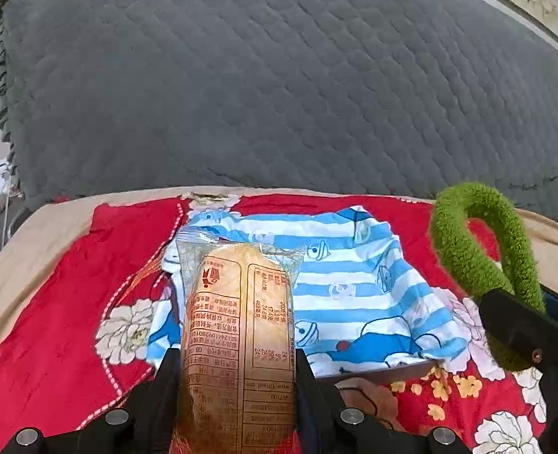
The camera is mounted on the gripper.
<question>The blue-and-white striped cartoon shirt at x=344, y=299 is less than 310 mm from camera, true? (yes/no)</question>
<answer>no</answer>
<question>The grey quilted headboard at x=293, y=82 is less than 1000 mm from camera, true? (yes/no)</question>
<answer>yes</answer>
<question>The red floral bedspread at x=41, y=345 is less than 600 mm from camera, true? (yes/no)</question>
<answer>yes</answer>
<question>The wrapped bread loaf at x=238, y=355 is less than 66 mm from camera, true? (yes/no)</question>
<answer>no</answer>
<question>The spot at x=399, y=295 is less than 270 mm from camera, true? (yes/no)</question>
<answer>no</answer>
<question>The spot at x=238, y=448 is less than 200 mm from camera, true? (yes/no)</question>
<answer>yes</answer>
